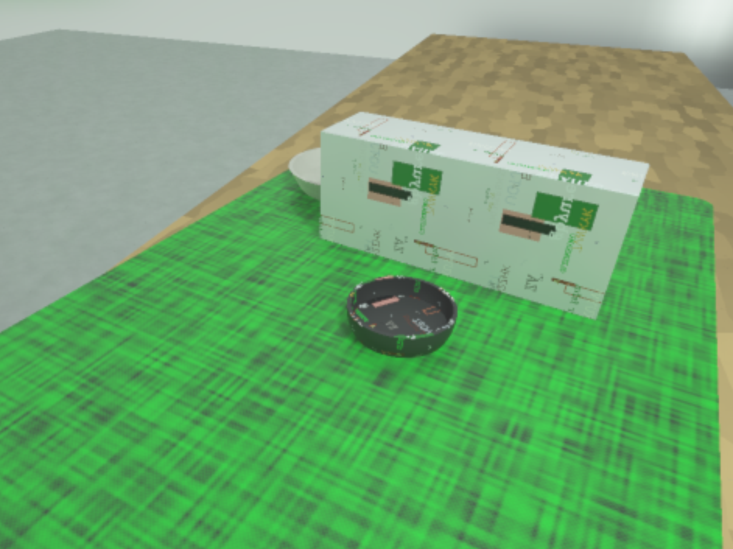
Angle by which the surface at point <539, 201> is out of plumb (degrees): 0°
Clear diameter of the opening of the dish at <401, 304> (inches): 2.4 inches
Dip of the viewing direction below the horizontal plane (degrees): 31°
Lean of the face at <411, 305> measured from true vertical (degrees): 89°
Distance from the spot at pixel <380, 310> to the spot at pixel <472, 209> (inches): 3.6 inches
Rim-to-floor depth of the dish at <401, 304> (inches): 0.5 inches
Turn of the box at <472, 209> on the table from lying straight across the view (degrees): 28°
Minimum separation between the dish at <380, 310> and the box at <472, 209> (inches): 1.6 inches
